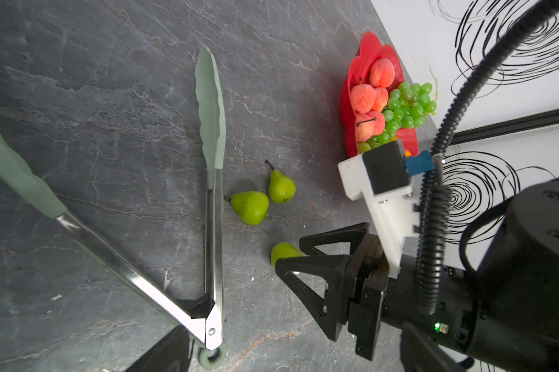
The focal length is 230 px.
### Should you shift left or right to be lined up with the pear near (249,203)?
Left

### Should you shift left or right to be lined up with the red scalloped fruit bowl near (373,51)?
Right

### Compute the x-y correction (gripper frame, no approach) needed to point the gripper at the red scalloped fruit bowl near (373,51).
12.6 centimeters to the right; 12.9 centimeters up

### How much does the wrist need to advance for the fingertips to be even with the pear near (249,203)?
12.3 centimeters

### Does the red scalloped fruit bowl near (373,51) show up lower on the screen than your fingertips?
No

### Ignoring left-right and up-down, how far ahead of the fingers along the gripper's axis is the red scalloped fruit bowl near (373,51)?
36.9 centimeters

